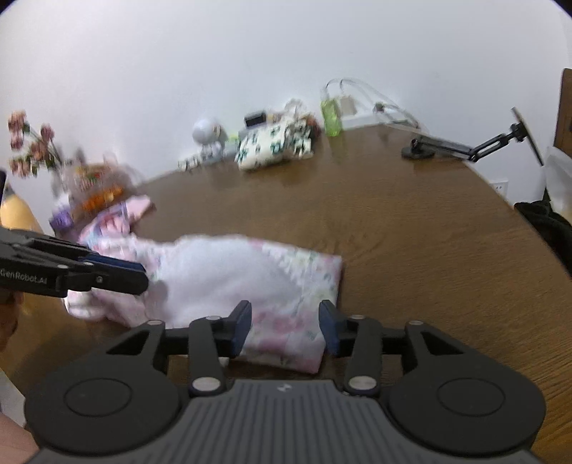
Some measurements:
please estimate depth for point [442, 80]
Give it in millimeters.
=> Close to 534 mm.
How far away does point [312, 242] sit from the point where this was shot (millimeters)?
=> 274 mm.
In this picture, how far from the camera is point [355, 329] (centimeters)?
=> The depth is 10.0 cm.
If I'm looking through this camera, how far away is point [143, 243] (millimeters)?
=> Point [143, 243] sits about 307 mm away.
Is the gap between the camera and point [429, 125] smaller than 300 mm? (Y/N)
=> N
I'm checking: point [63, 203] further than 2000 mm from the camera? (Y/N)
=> N
